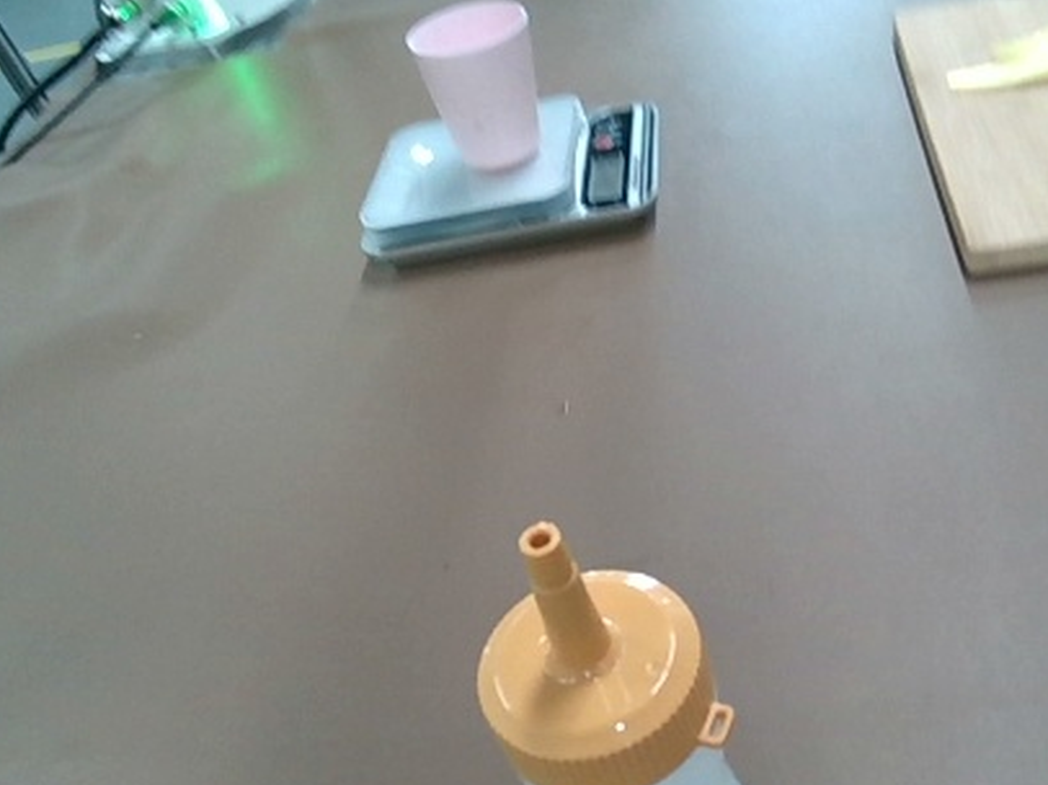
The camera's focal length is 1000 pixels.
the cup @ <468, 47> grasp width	65 millimeters
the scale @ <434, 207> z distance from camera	652 millimeters
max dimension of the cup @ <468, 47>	104 millimeters
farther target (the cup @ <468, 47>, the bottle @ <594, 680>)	the cup
